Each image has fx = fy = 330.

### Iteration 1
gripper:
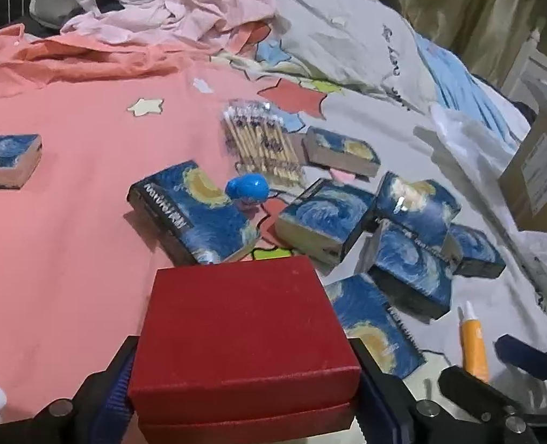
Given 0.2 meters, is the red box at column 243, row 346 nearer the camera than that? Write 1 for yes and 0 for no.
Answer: 1
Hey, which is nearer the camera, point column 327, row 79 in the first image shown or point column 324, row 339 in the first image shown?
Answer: Of point column 324, row 339 in the first image shown and point column 327, row 79 in the first image shown, the one nearer the lens is point column 324, row 339 in the first image shown.
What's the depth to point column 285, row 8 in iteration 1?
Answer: The depth at point column 285, row 8 in iteration 1 is 0.47 meters.

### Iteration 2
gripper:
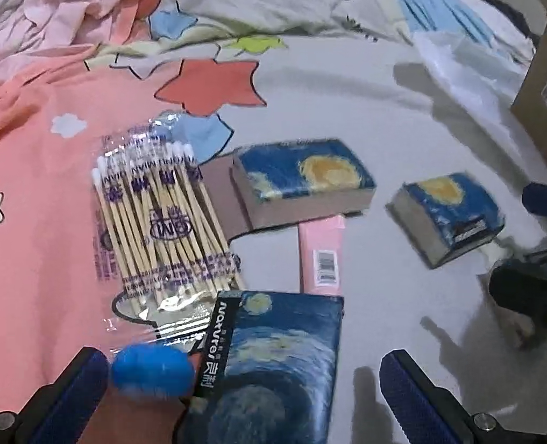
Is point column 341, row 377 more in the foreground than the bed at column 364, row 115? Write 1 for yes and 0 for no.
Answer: 1
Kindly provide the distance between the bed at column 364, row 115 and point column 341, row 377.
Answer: The straight-line distance between the bed at column 364, row 115 and point column 341, row 377 is 0.19 meters.
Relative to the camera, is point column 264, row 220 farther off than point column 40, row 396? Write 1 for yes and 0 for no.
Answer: 1

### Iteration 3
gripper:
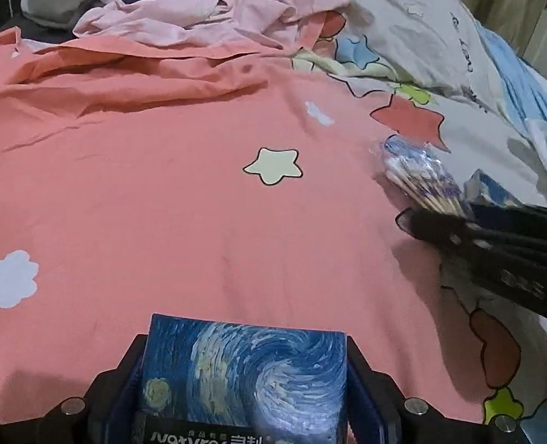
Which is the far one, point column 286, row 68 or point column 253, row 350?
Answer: Measured from the camera, the farther of point column 286, row 68 and point column 253, row 350 is point column 286, row 68.
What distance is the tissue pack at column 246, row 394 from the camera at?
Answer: Along the camera's viewing axis, the tissue pack at column 246, row 394 is 0.08 meters out.
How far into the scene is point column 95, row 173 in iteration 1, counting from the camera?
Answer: Point column 95, row 173 in iteration 1 lies at roughly 0.20 meters from the camera.
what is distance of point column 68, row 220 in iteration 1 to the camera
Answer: Seen from the camera, point column 68, row 220 in iteration 1 lies at a depth of 0.17 meters.
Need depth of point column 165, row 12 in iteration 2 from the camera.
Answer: Point column 165, row 12 in iteration 2 is at a depth of 0.30 meters.
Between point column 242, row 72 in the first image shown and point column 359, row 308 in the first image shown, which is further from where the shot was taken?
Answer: From the camera's viewpoint, the farther of point column 359, row 308 in the first image shown and point column 242, row 72 in the first image shown is point column 242, row 72 in the first image shown.
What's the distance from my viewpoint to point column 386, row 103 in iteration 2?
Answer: Seen from the camera, point column 386, row 103 in iteration 2 lies at a depth of 0.26 meters.
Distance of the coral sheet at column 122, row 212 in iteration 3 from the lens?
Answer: Along the camera's viewing axis, the coral sheet at column 122, row 212 in iteration 3 is 0.15 meters out.
